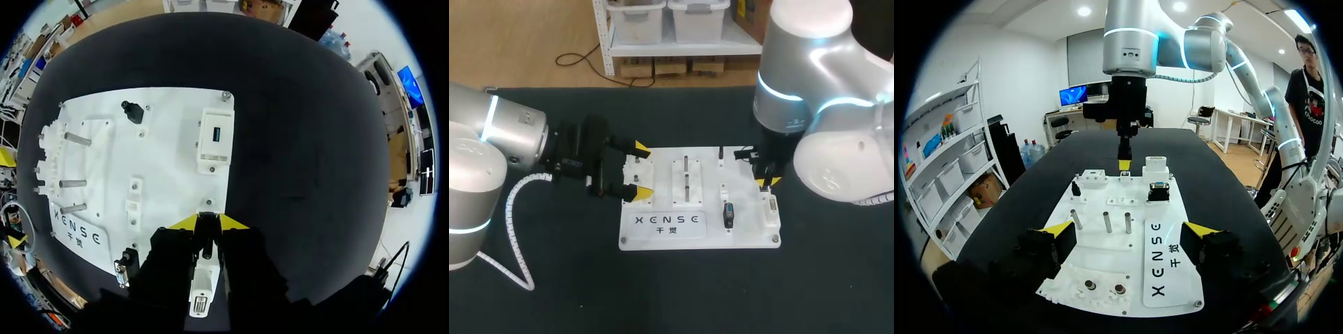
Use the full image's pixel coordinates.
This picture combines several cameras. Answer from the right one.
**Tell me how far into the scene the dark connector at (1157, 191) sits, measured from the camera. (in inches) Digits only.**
10.0

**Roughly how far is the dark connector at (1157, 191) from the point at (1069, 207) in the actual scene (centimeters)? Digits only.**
16.9

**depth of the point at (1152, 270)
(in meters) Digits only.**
0.153

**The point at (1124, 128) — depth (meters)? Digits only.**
0.244

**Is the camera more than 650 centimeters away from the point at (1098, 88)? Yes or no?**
no

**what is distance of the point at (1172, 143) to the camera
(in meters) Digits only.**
0.566

